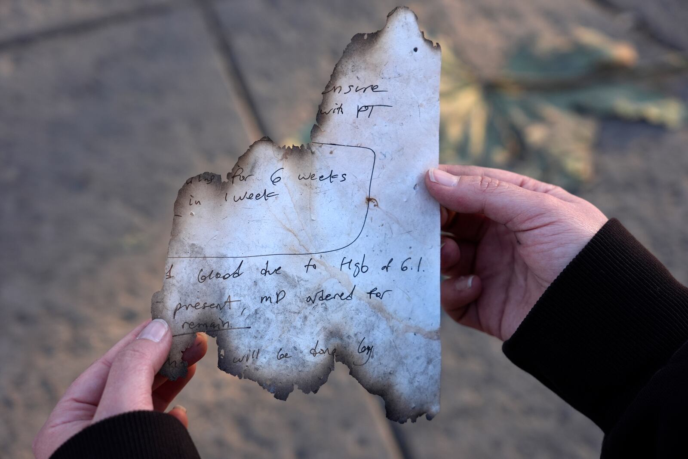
Q: i need the depth for the charred paper note @ x=324, y=238
Report lengths in centimetres.
A: 36.5 centimeters.
Q: i need the depth for pixel x=416, y=203
Report lengths in centimetres.
A: 37.3 centimeters.
Q: i need the depth for pixel x=367, y=89
Report lengths in centimetres.
A: 36.7 centimeters.
Q: i need the depth for pixel x=362, y=184
Report lengths in centimetres.
A: 36.8 centimeters.
Q: i need the depth for pixel x=400, y=49
Report lengths in centimetres.
A: 36.7 centimeters.
